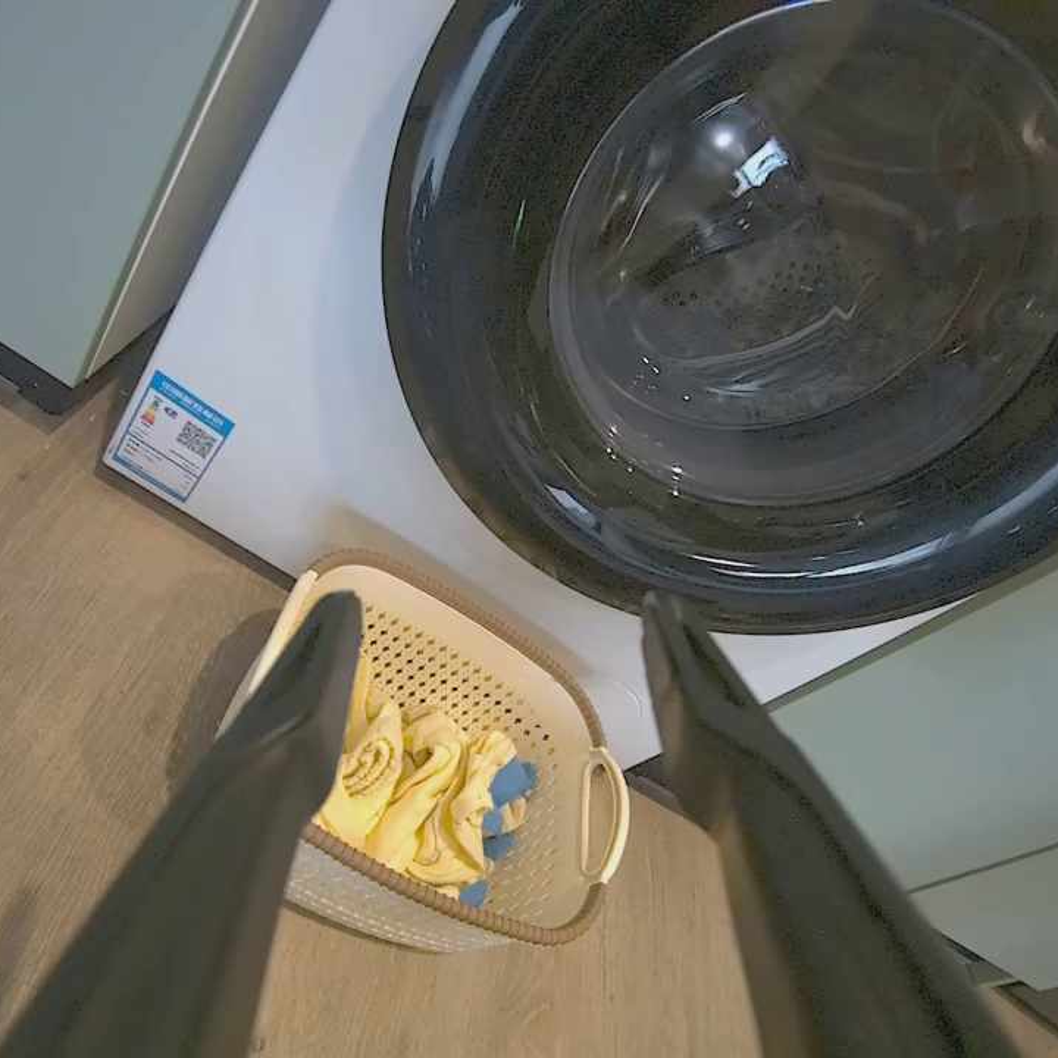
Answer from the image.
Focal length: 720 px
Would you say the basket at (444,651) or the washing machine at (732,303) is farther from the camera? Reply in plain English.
Seen from the camera, of the basket at (444,651) and the washing machine at (732,303) the further one is the basket.
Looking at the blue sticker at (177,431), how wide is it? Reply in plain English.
The true width of the blue sticker at (177,431) is 6.9 centimeters.
